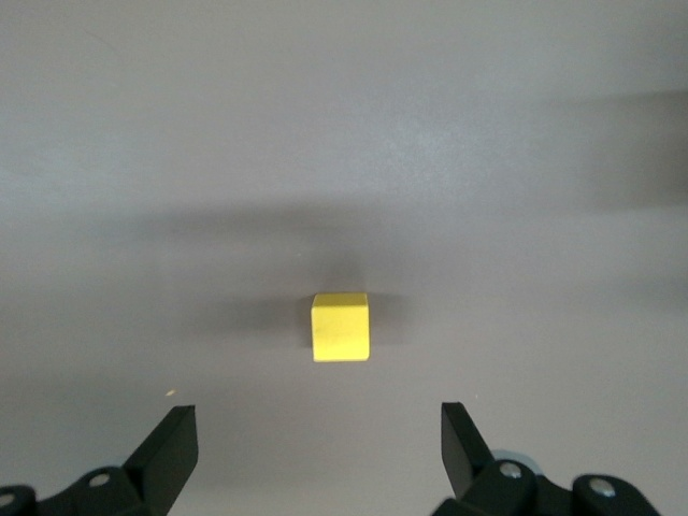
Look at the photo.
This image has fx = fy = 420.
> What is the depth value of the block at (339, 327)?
Approximately 35.6 cm
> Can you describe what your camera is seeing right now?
A yellow block sits on a plain grey surface, with two black gripper fingers visible at the bottom of the view.
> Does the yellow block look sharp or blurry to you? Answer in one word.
Sharp
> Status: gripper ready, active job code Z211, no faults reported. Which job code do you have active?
Z211
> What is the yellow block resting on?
A grey surface
